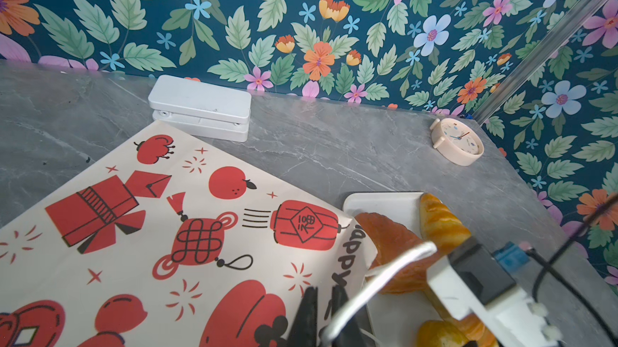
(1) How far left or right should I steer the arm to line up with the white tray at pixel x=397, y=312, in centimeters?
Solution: Right: 9.9 cm.
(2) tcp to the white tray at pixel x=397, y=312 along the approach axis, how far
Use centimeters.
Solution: 13.9 cm.
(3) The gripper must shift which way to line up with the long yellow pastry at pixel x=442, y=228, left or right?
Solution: Right.
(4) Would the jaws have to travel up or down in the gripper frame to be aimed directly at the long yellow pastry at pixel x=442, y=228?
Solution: Down.
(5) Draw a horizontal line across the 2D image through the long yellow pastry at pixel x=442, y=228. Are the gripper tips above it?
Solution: No.
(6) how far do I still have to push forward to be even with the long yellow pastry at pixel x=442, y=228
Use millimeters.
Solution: 236 mm.
